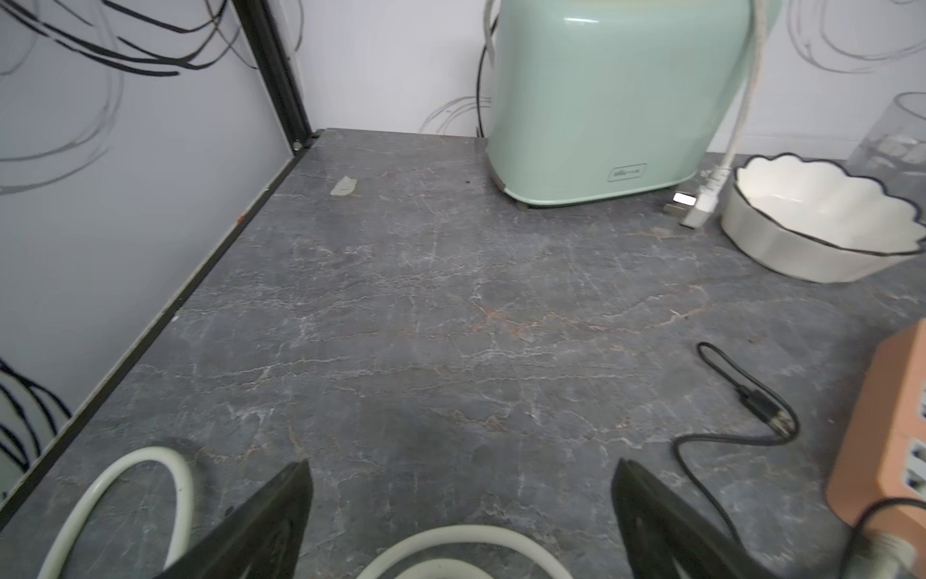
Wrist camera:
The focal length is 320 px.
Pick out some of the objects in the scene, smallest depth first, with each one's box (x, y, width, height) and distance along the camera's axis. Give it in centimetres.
white USB cable: [38, 447, 156, 132], 18.6 cm
black USB cable: [671, 342, 130, 204], 21.3 cm
mint green toaster: [487, 0, 264, 206], 26.2 cm
white USB cable: [681, 0, 87, 228], 30.3 cm

